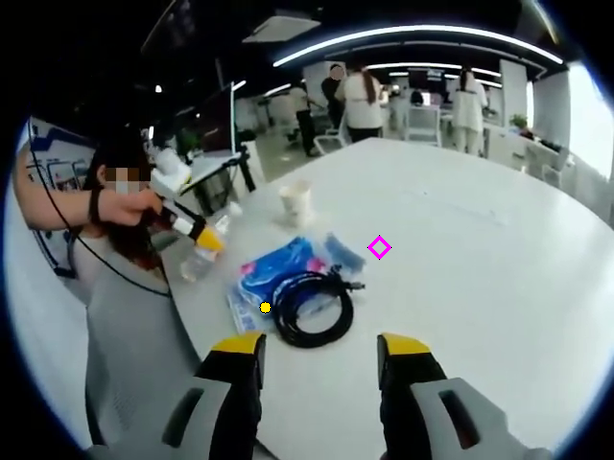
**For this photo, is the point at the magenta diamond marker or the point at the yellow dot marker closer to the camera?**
point at the yellow dot marker

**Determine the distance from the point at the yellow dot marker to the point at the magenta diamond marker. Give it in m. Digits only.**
0.217

